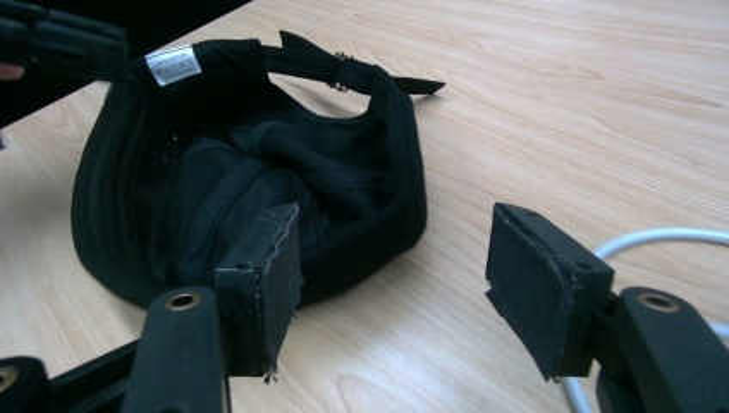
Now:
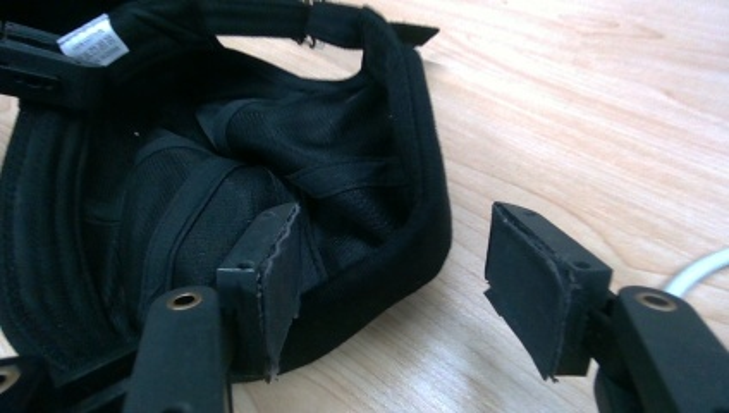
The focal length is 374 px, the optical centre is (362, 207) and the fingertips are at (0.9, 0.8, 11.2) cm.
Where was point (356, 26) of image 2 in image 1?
[368, 78]
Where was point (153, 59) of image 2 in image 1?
[216, 81]
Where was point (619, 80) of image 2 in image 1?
[566, 110]
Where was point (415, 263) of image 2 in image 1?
[393, 244]
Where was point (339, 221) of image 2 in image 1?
[343, 212]
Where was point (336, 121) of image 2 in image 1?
[346, 140]
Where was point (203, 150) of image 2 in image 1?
[239, 153]
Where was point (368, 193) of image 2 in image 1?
[367, 193]
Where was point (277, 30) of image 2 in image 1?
[315, 74]
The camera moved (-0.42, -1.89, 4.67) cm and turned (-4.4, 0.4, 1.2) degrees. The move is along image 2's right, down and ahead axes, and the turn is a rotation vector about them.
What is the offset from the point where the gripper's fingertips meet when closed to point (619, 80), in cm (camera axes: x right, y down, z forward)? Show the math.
Same point in image 1: (566, 110)
Lens distortion: small
Without the rotation = (566, 110) rotated by (4.4, -0.4, -1.2) degrees = (565, 75)
Disparity in x = 565 - 619 = -54 px
Pixels from centre = 565 - 362 = 203 px
Depth = (focal length * move right - pixels from centre * move ahead) / disparity = (374 * (-0.42) - 203 * 4.67) / (-54) = (-157.08 - 948.01) / (-54) = -1105.09 / (-54) = 20.5 cm
Right of the camera ~ 14.3 cm
Down from the camera ~ -7.0 cm
From the fingertips = (right, down, depth) - fingertips = (14.3, -7.0, 20.5) - (0.9, 0.8, 11.2) = (13.4, -7.8, 9.3) cm
Between the fingers? no
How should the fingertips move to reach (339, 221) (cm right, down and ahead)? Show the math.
Same point in image 1: (343, 212)
Lens distortion: small
Without the rotation = (343, 212) rotated by (4.4, -0.4, -1.2) degrees = (340, 184)
Disparity in y = 184 - 221 = -37 px
Pixels from centre = 184 - 207 = -23 px
Depth = (focal length * move down - pixels from centre * move ahead) / disparity = (374 * (-1.89) - (-23) * 4.67) / (-37) = (-706.86 - (-107.41)) / (-37) = -599.45 / (-37) = 16.2 cm
Right of the camera = (x - centre x) * depth / focal length = (339 - 362) * 16.2 / 374 = -1.0 cm
Down from the camera = (y - centre y) * depth / focal length = (221 - 207) * 16.2 / 374 = 0.6 cm
From the fingertips = (right, down, depth) - fingertips = (-1.0, 0.6, 16.2) - (0.9, 0.8, 11.2) = (-1.9, -0.2, 5.0) cm
Between the fingers? no
